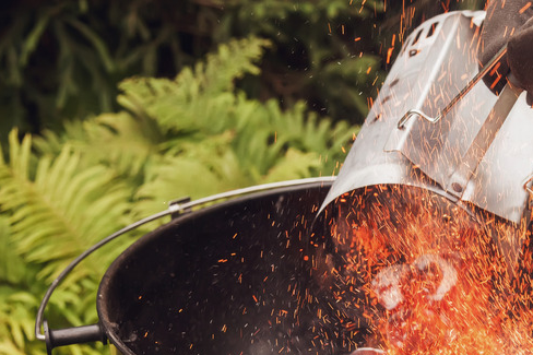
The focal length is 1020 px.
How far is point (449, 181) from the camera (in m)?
0.874
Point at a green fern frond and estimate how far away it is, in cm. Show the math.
Position in the image: (196, 90)
Edge pixels: (134, 114), (269, 44)
Size in the image = sqrt((269 - 134)^2 + (114 - 44)^2) = 152 px
Real size ≈ 23.9 cm
Depth = focal length * real size / size in the image = 1020 * 23.9 / 152 = 160.4 cm
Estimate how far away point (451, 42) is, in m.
0.904
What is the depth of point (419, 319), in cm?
111.1
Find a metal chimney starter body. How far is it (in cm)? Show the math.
Position in the image: (457, 138)
Edge pixels: (391, 68), (526, 216)
Size in the image = sqrt((526 - 391)^2 + (216 - 68)^2) = 200 px
Real size ≈ 17.5 cm
Depth = focal length * real size / size in the image = 1020 * 17.5 / 200 = 89.2 cm
